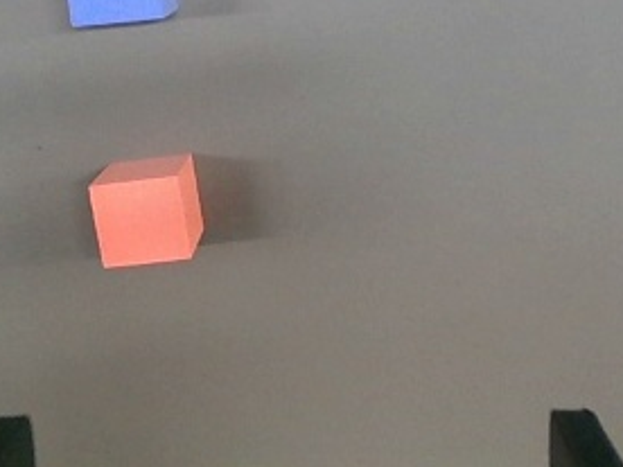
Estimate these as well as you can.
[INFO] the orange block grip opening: 2.8 inches
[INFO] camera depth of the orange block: 23.2 inches
